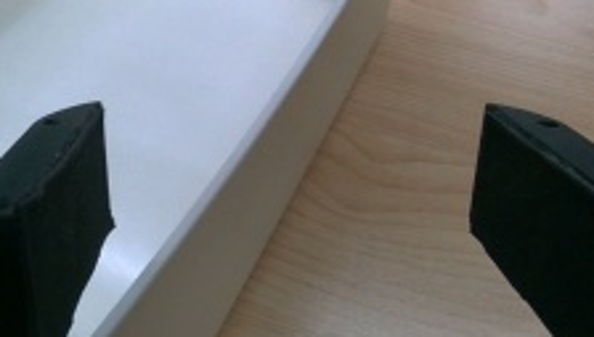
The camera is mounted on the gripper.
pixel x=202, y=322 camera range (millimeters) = 170
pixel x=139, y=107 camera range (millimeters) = 257
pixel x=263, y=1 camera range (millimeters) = 297
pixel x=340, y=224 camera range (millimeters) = 222
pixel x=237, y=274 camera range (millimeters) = 185
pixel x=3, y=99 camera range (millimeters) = 261
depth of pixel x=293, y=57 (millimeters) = 273
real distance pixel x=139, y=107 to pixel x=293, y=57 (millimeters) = 76
